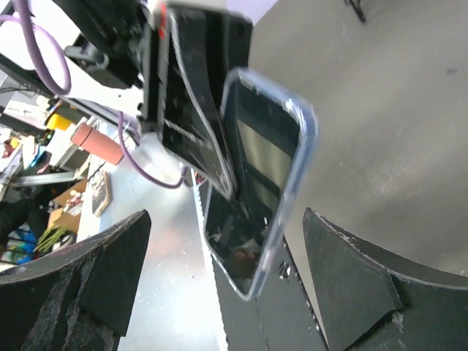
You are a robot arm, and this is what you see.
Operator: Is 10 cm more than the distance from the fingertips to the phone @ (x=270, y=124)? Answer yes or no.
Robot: yes
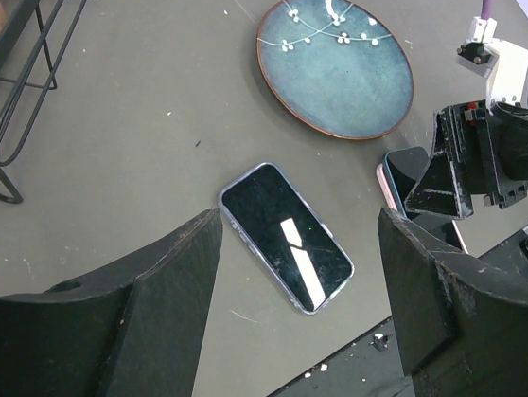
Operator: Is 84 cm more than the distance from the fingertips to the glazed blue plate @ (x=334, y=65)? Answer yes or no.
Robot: yes
